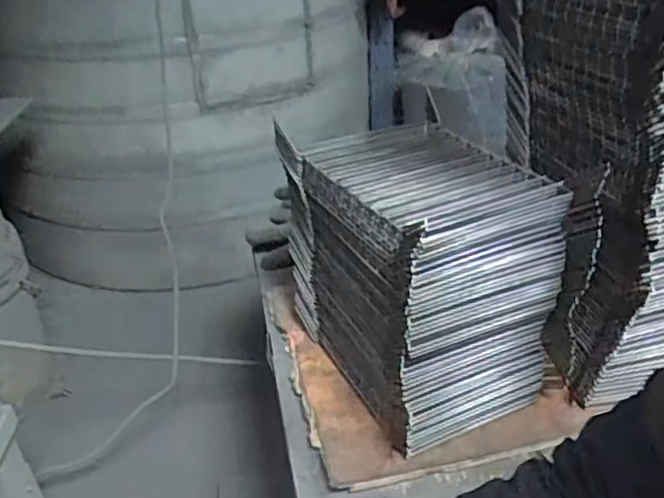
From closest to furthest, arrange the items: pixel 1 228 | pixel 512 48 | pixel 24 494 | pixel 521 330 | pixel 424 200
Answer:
pixel 424 200 → pixel 521 330 → pixel 512 48 → pixel 24 494 → pixel 1 228

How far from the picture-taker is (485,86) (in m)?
1.91

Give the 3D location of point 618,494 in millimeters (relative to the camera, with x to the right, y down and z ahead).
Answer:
(186, 160, 406)

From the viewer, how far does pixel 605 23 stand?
2.136ft

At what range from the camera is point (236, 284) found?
5.904 ft

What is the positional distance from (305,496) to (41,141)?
128.8cm

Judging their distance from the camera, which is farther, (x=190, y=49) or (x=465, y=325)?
(x=190, y=49)

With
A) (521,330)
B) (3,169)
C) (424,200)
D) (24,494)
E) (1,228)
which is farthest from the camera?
(3,169)

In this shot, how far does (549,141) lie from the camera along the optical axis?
777 millimetres

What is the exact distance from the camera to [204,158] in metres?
1.55

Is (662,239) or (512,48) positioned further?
(512,48)

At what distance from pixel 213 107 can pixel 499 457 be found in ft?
3.50

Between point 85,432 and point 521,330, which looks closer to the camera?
point 521,330

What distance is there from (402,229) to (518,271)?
0.13 metres

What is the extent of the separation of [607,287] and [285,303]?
1.410 feet

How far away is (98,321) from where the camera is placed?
178.8 cm

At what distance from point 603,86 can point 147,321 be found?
4.688 ft

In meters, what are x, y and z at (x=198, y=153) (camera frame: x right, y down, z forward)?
(-0.315, -0.227, 1.535)

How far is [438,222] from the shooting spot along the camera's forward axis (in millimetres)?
587

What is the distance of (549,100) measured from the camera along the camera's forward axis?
76.5 cm

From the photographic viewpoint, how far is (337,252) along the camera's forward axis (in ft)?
2.30

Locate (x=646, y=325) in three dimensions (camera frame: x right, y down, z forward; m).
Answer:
(0.349, 0.085, 0.691)

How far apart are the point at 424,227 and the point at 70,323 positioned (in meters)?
1.46
